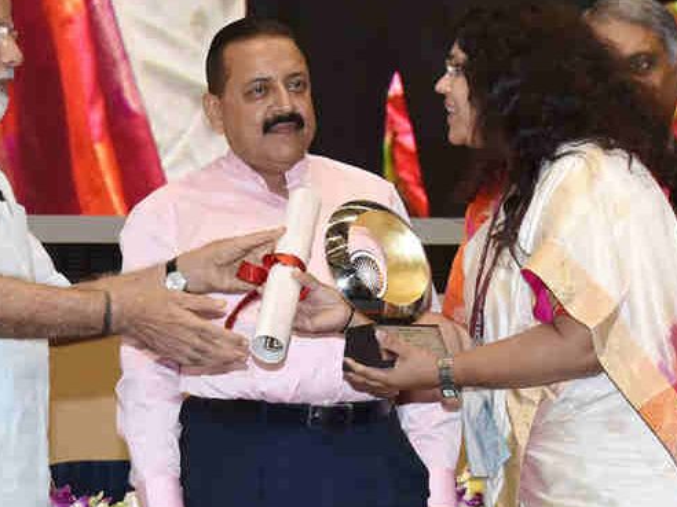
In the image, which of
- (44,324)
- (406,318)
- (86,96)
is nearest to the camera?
(44,324)

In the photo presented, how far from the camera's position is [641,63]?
3.66 metres

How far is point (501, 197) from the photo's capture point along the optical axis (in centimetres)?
278

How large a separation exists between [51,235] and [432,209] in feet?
4.36

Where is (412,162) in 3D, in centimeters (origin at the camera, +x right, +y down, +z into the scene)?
(25, -31, 514)

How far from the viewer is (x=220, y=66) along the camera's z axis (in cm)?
347

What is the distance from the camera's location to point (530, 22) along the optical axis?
9.09 feet

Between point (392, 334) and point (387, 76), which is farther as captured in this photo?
point (387, 76)

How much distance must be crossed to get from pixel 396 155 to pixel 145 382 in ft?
6.98

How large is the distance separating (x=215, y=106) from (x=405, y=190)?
5.71 ft

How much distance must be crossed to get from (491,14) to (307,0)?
235 centimetres

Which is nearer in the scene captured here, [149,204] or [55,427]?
[149,204]

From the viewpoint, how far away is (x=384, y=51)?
5160 millimetres

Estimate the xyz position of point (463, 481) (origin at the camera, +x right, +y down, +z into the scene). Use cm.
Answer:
(32, 59, 382)

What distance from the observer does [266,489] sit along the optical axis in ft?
9.71

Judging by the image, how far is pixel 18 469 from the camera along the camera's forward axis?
249 cm

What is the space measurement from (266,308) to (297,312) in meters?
0.39

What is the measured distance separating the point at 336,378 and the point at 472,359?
0.52 m

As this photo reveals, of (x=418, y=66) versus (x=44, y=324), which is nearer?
(x=44, y=324)

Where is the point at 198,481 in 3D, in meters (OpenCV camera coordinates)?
(-0.29, 0.47, 3.04)

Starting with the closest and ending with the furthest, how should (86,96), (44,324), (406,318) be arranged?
(44,324), (406,318), (86,96)

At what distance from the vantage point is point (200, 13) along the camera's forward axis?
16.3 feet

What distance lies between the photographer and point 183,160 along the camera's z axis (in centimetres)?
490
